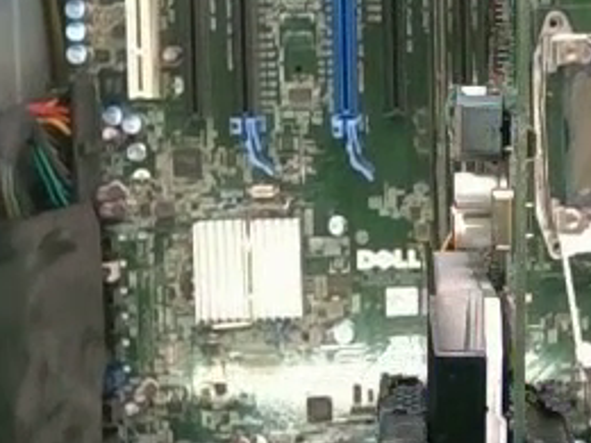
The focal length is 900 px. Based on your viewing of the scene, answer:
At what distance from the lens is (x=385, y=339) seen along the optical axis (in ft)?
1.256

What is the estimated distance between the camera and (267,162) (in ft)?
1.236

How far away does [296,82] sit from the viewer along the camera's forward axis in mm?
372

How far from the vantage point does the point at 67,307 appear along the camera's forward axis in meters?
0.335

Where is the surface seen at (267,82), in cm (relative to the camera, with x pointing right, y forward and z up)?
(-1.1, 37.4, 5.8)

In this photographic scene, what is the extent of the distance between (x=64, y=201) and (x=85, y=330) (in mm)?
51

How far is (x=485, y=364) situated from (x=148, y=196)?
0.272 meters

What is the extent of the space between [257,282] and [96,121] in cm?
9.3

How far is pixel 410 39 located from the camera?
362 mm

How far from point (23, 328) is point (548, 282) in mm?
203

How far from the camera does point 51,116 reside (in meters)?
0.352

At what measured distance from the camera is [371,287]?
1.248 feet

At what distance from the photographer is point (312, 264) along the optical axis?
38.2cm

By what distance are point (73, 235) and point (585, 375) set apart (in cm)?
21.4

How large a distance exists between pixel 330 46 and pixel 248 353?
0.437 ft

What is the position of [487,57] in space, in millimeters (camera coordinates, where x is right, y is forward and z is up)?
(79, 360, 68)

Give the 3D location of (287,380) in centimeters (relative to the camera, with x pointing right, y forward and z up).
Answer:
(-0.2, 39.0, -6.6)

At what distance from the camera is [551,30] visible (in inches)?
14.01
